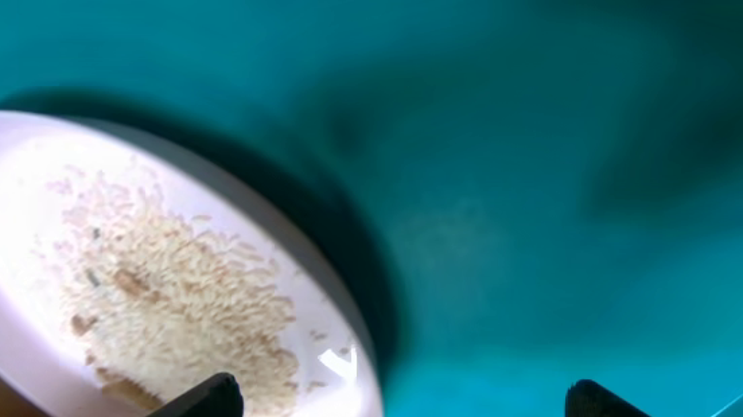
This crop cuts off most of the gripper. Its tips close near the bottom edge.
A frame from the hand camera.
Euclidean distance to the white bowl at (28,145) from fingertips:
12.9 centimeters.
